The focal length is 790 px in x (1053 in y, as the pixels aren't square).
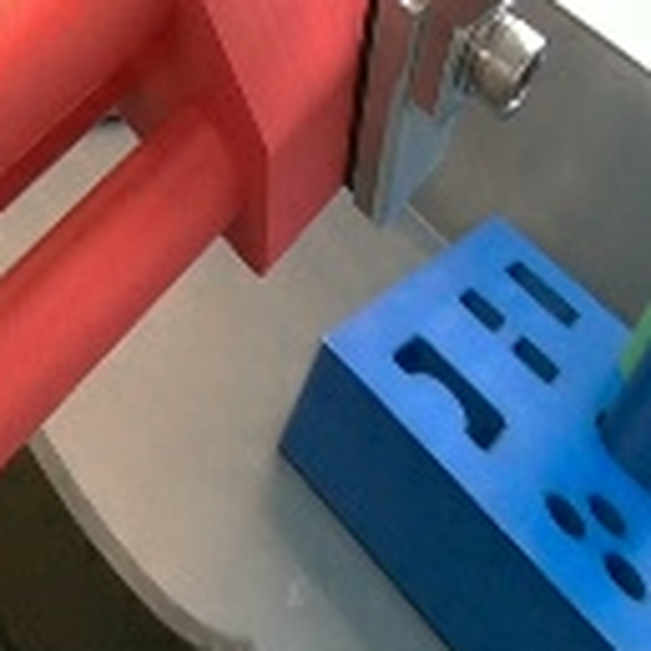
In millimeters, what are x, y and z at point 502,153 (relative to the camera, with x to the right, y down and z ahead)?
(126, -93, 577)

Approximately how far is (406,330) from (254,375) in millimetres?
75

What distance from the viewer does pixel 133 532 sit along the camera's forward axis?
0.30m

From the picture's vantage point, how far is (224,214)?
11.5 cm

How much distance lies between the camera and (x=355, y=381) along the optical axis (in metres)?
0.34

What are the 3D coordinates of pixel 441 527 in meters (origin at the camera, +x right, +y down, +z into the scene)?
(0.045, 0.060, 0.331)

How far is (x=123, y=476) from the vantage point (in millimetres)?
310

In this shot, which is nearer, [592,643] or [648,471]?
[592,643]

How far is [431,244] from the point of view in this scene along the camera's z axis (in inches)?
22.94

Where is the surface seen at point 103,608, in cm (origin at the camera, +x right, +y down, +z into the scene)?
(-6.0, 5.7, 21.3)

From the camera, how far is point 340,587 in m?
0.33

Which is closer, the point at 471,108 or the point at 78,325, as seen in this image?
the point at 78,325

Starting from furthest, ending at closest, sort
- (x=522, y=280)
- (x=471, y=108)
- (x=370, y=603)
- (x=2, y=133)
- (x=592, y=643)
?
1. (x=471, y=108)
2. (x=522, y=280)
3. (x=370, y=603)
4. (x=592, y=643)
5. (x=2, y=133)

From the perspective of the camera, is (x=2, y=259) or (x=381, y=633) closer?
(x=381, y=633)

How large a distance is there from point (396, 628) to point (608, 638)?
0.08 m

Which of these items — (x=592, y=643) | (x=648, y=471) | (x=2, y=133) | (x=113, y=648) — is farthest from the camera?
(x=648, y=471)

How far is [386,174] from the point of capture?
0.401 ft

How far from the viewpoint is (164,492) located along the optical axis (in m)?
0.32

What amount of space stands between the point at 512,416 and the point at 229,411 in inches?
5.03

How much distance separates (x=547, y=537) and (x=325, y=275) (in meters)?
0.20

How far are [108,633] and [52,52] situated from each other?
15.1 cm

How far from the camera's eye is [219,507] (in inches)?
12.85

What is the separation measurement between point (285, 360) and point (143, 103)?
289 mm
